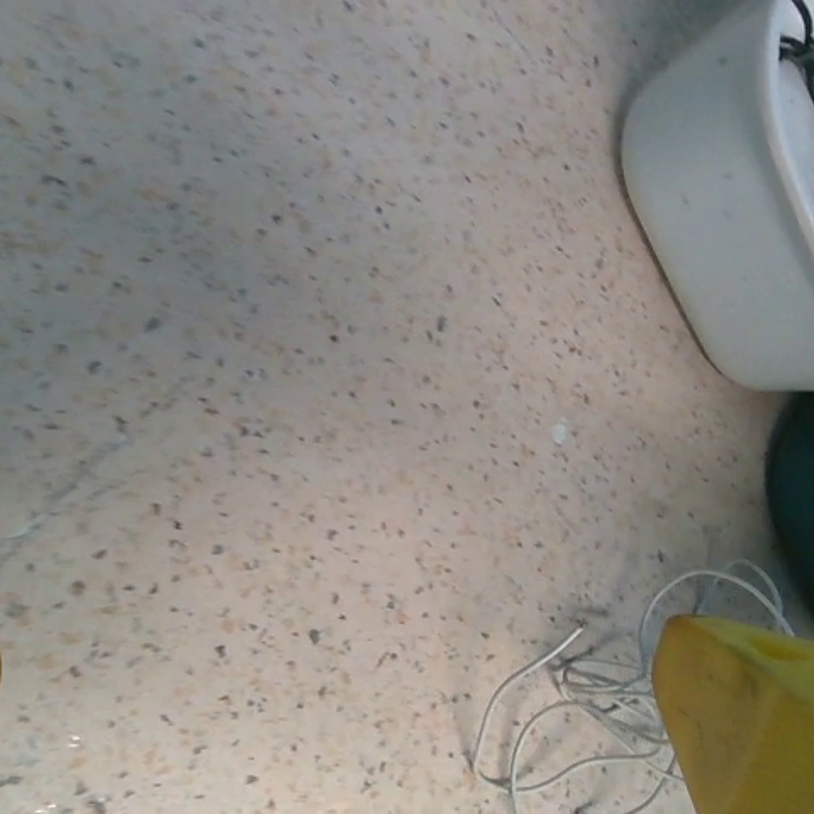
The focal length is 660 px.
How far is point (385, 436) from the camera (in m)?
0.202
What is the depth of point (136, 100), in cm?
17.3
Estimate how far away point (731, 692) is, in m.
0.077
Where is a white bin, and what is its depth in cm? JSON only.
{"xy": [723, 190], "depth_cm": 22.5}
